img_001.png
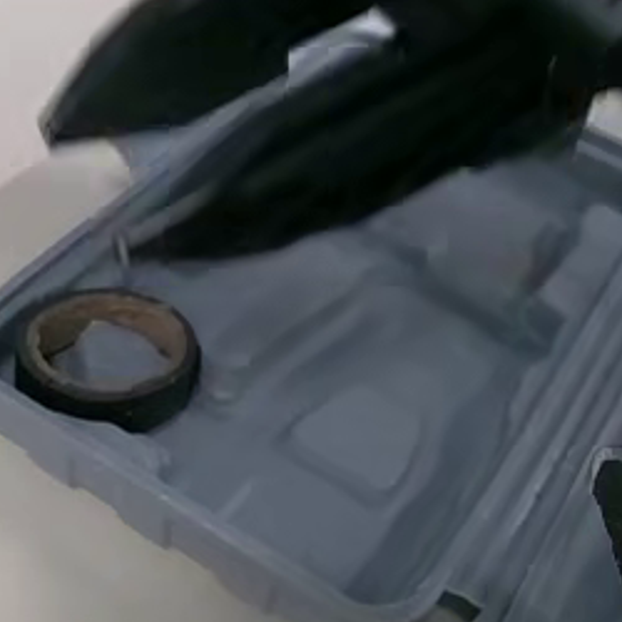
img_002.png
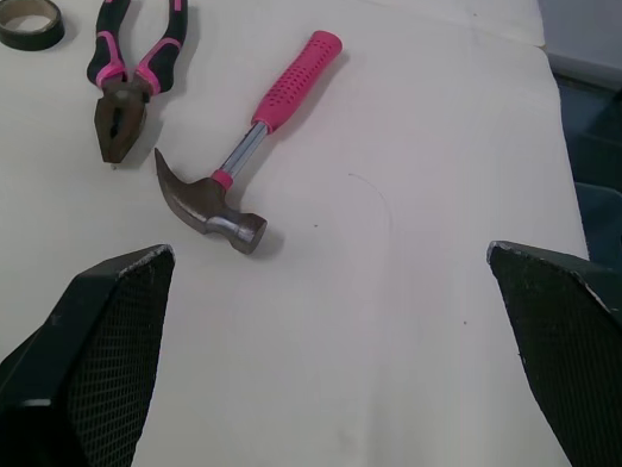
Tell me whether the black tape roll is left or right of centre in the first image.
left
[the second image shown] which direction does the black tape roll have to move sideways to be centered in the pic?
right
